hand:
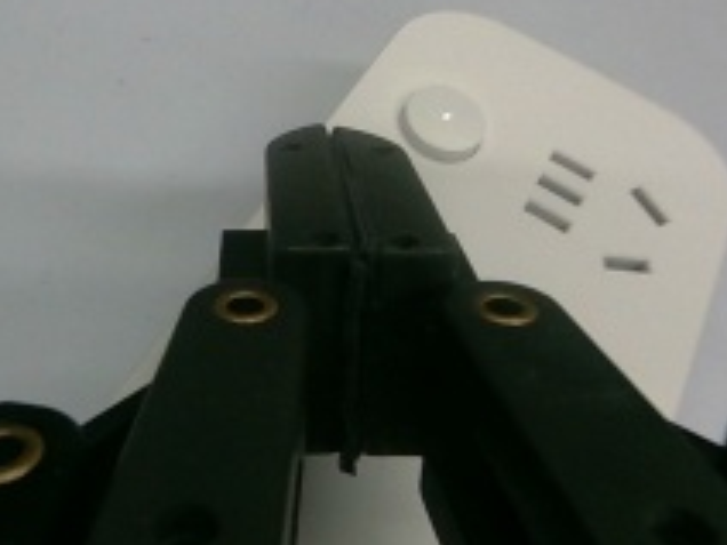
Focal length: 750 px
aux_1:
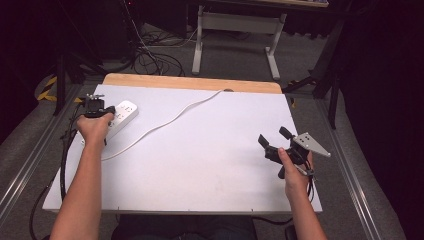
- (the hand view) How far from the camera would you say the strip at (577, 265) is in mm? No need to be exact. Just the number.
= 127
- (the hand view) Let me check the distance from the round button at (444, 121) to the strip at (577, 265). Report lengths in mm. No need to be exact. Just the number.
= 33
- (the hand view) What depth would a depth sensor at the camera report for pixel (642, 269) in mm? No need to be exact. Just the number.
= 132
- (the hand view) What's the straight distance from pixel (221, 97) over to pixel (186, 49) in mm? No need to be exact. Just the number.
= 16
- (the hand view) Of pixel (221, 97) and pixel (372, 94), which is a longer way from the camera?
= pixel (221, 97)
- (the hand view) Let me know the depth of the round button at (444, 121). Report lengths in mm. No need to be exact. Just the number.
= 133
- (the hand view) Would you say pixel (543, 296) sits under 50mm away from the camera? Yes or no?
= no
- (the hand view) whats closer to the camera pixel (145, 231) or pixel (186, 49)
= pixel (145, 231)
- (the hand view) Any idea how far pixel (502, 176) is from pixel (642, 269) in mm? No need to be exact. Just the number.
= 28
